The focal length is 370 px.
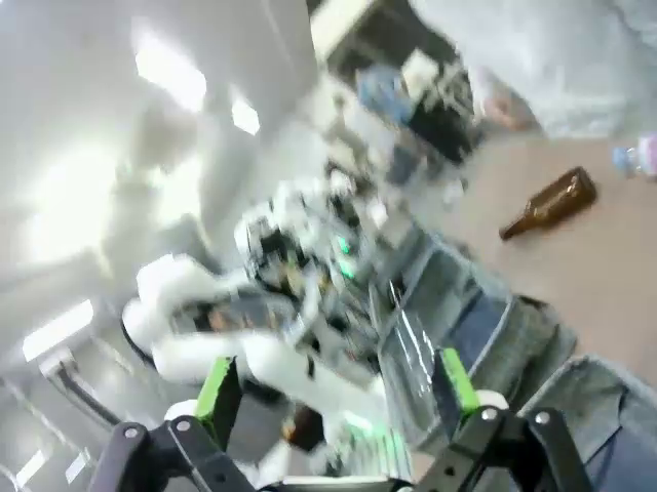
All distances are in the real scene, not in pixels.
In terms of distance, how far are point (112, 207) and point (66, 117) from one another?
1243 mm

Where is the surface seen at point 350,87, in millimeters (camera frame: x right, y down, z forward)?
(333, -2569, 5329)

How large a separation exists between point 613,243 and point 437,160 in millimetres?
4697

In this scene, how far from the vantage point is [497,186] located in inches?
31.62

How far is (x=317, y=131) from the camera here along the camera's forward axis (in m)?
5.481

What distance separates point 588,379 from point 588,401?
0.100 feet

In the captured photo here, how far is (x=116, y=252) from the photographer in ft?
11.017

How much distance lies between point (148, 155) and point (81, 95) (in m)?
1.156

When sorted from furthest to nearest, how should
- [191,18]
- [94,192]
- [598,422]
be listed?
[94,192], [191,18], [598,422]

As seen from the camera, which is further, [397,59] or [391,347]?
[397,59]

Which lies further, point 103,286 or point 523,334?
point 103,286

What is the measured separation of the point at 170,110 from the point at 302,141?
2.933m

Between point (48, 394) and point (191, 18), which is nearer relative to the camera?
point (191, 18)

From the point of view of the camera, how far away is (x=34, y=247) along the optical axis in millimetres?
2098

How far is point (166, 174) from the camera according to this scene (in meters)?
3.403

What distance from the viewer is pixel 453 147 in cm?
455.7

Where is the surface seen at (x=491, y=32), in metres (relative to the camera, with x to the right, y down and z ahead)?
(0.312, -0.425, 0.572)

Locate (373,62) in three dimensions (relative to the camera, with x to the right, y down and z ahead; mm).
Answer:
(682, -2964, 5169)

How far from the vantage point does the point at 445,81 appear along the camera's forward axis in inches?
188.14

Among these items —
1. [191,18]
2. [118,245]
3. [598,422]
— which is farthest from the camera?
[118,245]

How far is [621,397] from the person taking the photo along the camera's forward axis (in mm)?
230

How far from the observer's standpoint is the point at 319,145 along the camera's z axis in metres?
5.546

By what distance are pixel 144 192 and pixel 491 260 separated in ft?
10.990
